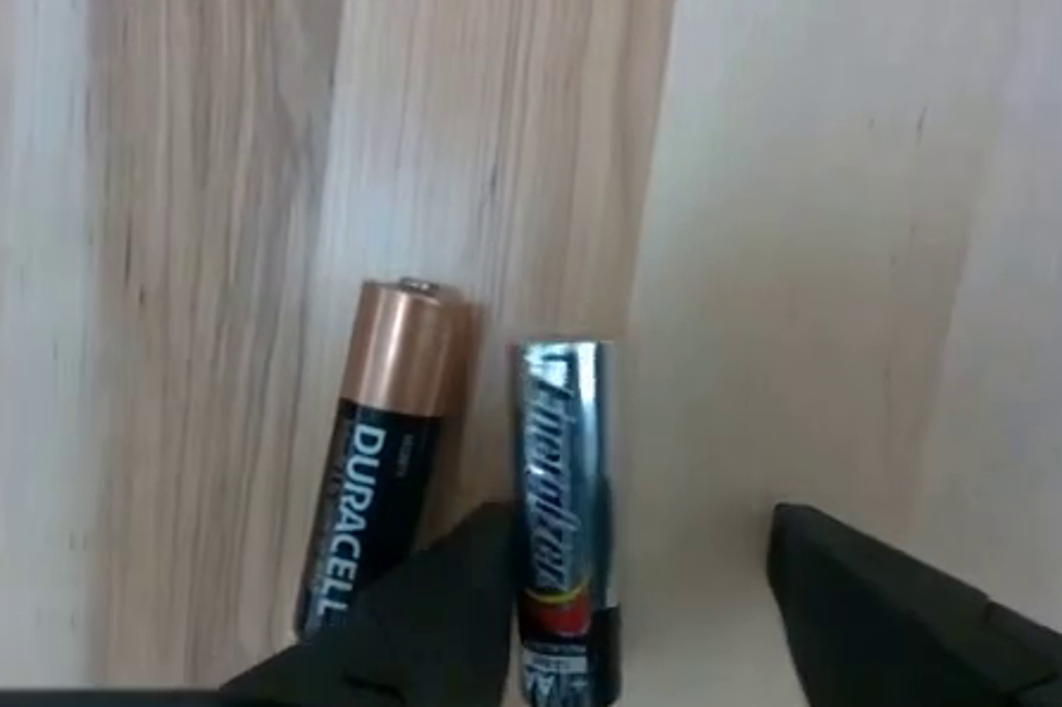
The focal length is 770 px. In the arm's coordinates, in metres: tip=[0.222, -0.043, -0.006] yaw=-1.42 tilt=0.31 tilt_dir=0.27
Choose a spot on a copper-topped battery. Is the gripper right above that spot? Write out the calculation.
Copper-topped battery: pixel (372, 455)
Going straight down, the gripper lands at: (640, 548)
Gap right in the image: about -0.033 m
Gap up in the image: about 0.015 m
Image right, in the arm's axes = (cos(yaw), sin(yaw)) = (cos(-1.42), sin(-1.42)) = (0.150, -0.989)
Image up, in the arm's axes = (-sin(yaw), cos(yaw)) = (0.989, 0.150)
Move = gap right * image right + gap up * image up = -0.033 * (0.150, -0.989) + 0.015 * (0.989, 0.150) = (0.010, 0.035) m
Goal = tip + move = (0.222, -0.043) + (0.010, 0.035) = (0.232, -0.008) m
Length of the move = sqrt(0.010^2 + 0.035^2) = 0.036 m
Lined up (within 0.02 m)? 0.036 >= 0.02, so no
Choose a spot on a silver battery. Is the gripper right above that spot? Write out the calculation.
Silver battery: pixel (567, 522)
Going straight down, the gripper lands at: (640, 548)
Gap right in the image: about -0.009 m
Gap up in the image: about 0.006 m
Image right, in the arm's axes = (cos(yaw), sin(yaw)) = (cos(-1.42), sin(-1.42)) = (0.150, -0.989)
Image up, in the arm's axes = (-sin(yaw), cos(yaw)) = (0.989, 0.150)
Move = gap right * image right + gap up * image up = -0.009 * (0.150, -0.989) + 0.006 * (0.989, 0.150) = (0.005, 0.010) m
Goal = tip + move = (0.222, -0.043) + (0.005, 0.010) = (0.227, -0.033) m
Length of the move = sqrt(0.005^2 + 0.010^2) = 0.011 m
Lined up (within 0.02 m)? 0.011 < 0.02, so yes
